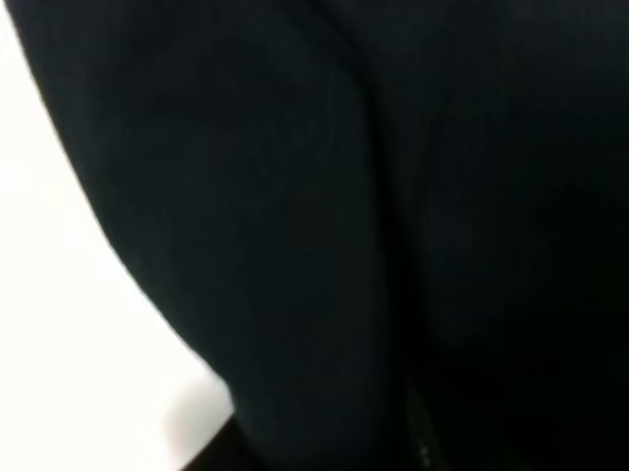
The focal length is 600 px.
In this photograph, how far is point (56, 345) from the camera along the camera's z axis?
0.167 m

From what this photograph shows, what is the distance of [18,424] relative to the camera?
0.541 feet

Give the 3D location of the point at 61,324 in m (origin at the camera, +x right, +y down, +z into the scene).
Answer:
(-0.070, 0.026, 0.168)

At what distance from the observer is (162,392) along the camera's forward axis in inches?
6.51

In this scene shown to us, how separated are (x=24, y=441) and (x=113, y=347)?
0.113ft

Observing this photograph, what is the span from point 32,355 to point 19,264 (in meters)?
0.026

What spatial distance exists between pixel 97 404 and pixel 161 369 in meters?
0.020

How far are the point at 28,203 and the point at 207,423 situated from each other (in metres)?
0.081

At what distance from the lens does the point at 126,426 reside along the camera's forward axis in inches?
6.47

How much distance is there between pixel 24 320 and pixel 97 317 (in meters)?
0.020

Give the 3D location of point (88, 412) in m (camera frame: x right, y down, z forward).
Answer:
(-0.061, 0.049, 0.165)

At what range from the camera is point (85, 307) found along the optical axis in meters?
0.168

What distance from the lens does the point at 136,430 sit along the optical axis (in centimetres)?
16.4

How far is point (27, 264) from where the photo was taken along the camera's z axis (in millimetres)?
170

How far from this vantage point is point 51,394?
166mm

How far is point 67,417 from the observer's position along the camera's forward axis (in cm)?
16.5

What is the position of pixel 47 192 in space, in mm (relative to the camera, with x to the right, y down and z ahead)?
(-77, -11, 174)
